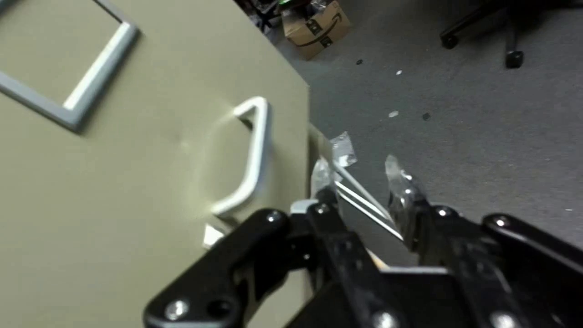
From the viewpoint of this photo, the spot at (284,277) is 12.3 cm away.
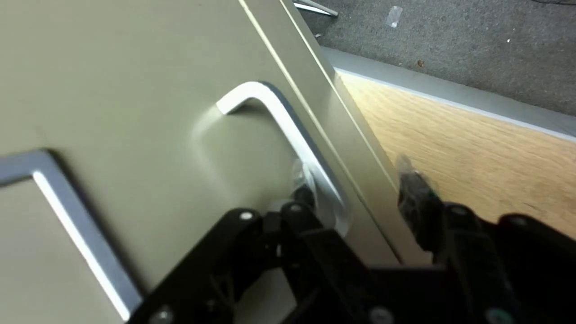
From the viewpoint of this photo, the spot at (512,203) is 33.8 cm away.
